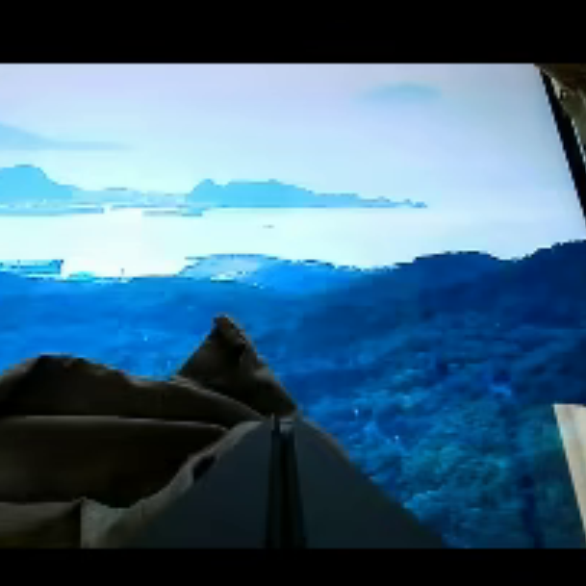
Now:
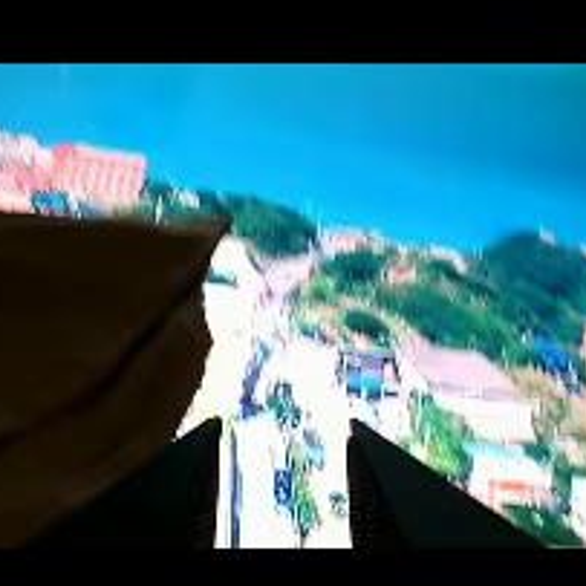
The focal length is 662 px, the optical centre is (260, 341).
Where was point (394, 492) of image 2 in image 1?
on the gripper
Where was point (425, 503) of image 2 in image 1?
on the gripper
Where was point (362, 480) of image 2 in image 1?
on the gripper
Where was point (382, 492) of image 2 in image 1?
on the gripper
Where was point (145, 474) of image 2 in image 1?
on the gripper
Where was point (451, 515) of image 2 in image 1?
on the gripper
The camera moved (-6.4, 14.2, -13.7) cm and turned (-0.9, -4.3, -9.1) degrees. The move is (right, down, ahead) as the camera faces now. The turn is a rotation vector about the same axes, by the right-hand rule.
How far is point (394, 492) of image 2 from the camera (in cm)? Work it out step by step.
In image 1: it moves with the camera, so can't triangulate
Depth by eye ≈ 15.3 cm
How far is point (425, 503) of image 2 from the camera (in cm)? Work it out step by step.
In image 1: it moves with the camera, so can't triangulate
Depth by eye ≈ 14.7 cm
